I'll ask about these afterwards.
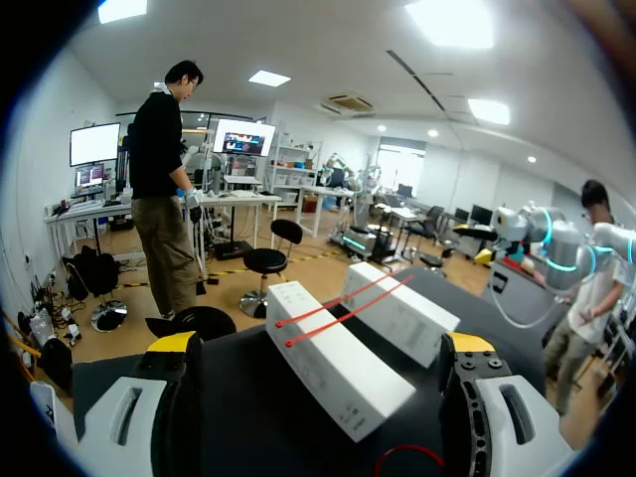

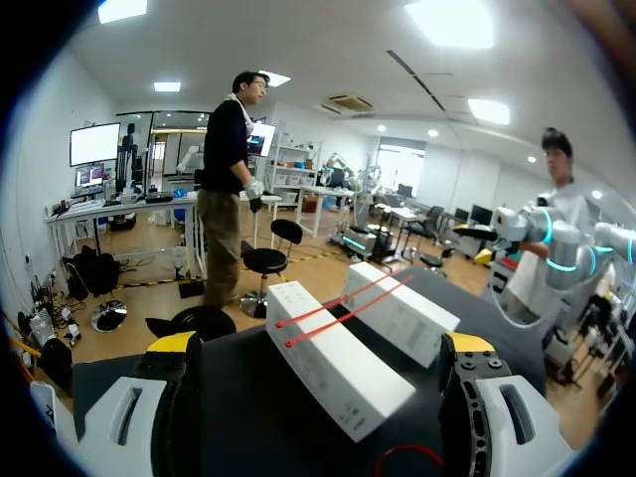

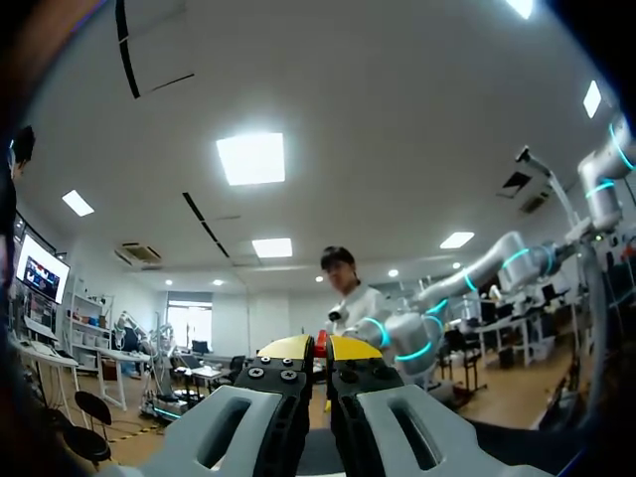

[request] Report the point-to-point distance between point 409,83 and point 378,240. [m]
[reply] 2.68
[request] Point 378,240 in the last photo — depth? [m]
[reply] 3.55
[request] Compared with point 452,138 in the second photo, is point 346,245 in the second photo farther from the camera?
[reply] no
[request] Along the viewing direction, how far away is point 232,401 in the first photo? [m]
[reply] 0.23
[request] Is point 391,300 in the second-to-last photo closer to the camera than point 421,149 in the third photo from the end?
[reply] yes
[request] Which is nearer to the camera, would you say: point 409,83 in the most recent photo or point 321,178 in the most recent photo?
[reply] point 409,83 in the most recent photo
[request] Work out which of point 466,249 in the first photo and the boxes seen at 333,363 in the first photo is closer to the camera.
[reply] boxes seen at 333,363 in the first photo
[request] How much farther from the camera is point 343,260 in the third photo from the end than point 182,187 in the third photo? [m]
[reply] 0.86
